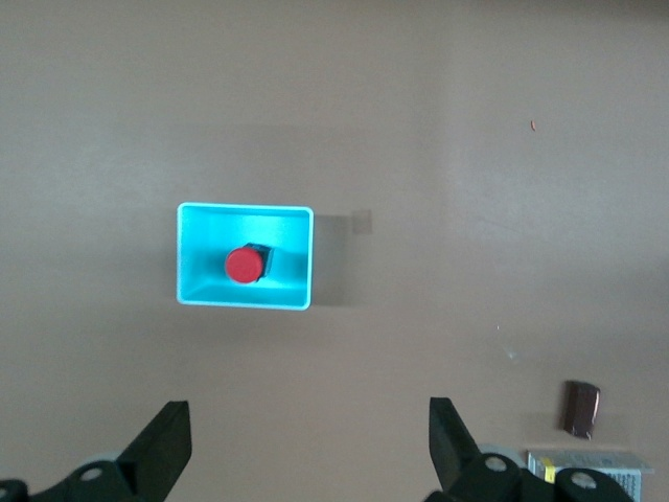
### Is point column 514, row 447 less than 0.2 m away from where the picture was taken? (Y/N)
N.

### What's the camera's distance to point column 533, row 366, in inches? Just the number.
19.6

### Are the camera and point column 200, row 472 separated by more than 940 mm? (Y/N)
N.

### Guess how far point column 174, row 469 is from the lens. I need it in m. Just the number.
0.135

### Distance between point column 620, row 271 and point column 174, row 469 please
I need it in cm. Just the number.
52.7

